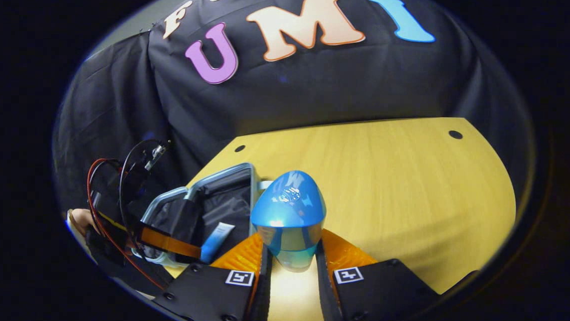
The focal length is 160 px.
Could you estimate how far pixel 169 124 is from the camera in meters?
0.86

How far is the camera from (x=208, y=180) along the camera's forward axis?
45.4 centimetres

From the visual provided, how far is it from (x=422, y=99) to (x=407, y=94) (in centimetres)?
7.8

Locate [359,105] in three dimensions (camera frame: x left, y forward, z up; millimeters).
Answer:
(-272, 524, 234)

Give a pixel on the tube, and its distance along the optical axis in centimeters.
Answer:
(217, 239), 30.5 centimeters

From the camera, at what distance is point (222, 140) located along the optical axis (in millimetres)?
896

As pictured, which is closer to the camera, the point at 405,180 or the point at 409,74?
the point at 405,180

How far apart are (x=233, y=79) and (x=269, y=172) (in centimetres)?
47.9

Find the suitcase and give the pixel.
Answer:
(228, 199)

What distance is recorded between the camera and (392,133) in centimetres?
46.5

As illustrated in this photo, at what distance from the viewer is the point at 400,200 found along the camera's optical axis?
26.8 centimetres

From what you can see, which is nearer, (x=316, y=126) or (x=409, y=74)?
(x=409, y=74)

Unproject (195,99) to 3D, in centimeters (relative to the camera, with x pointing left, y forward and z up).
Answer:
(49.4, 73.1, 37.6)

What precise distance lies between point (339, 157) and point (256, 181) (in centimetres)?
25.0

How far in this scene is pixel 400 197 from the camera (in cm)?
27.4

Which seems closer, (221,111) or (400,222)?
(400,222)

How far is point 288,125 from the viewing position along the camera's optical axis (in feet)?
2.29

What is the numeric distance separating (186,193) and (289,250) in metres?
0.48

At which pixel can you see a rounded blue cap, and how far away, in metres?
(289,210), 0.074 metres

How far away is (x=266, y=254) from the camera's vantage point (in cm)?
9.0
